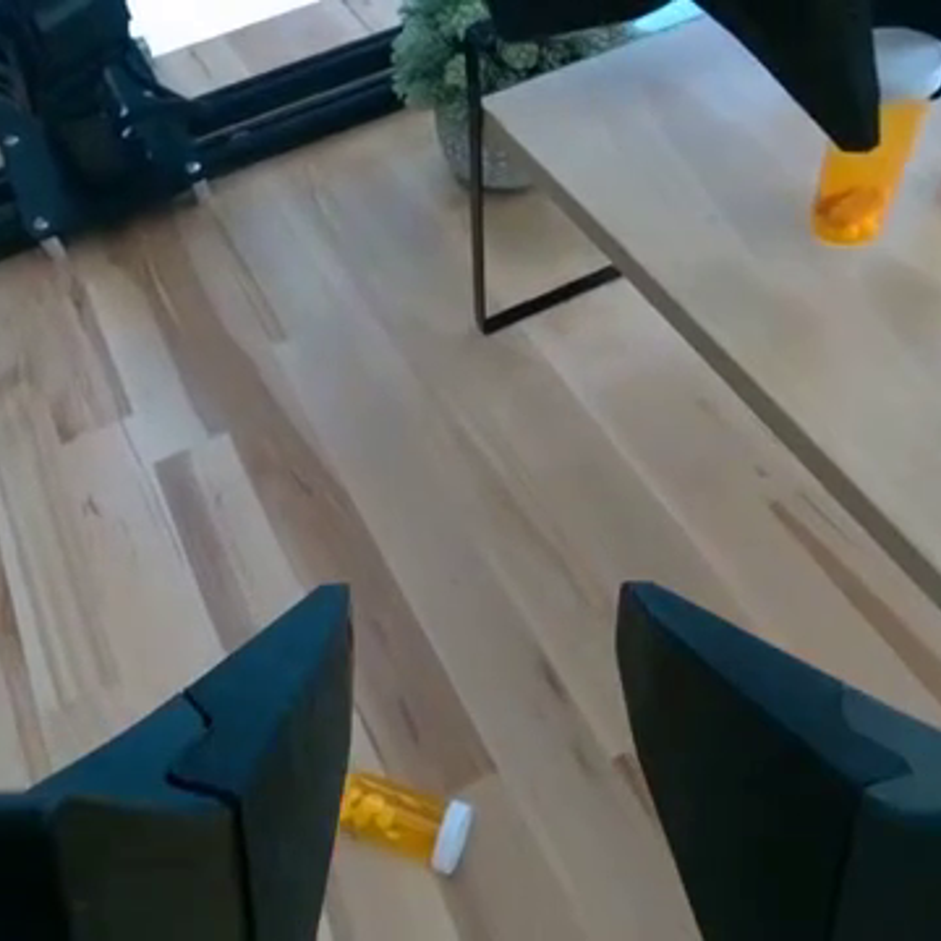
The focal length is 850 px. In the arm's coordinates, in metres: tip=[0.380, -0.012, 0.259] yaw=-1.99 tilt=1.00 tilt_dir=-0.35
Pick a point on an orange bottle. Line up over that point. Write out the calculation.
Orange bottle: at (848, 173)
Going straight down, the gripper lands at: (527, 929)
Error right in the picture ≈ 0.123 m
Error up in the picture ≈ 0.192 m
Picture right, in the arm's axes = (cos(yaw), sin(yaw)) = (cos(-1.99), sin(-1.99)) = (-0.407, -0.913)
Picture up, in the arm's axes = (-sin(yaw), cos(yaw)) = (0.913, -0.407)
Move = error right · picture right + error up · picture up = 0.123 · (-0.407, -0.913) + 0.192 · (0.913, -0.407) = (0.125, -0.190) m
Target = tip + move = (0.380, -0.012) + (0.125, -0.190) = (0.505, -0.202) m
Distance to move = √(0.125² + (-0.190)²) = 0.227 m
Lined up to begin with (within 0.02 m)? 0.227 ≥ 0.02, so no
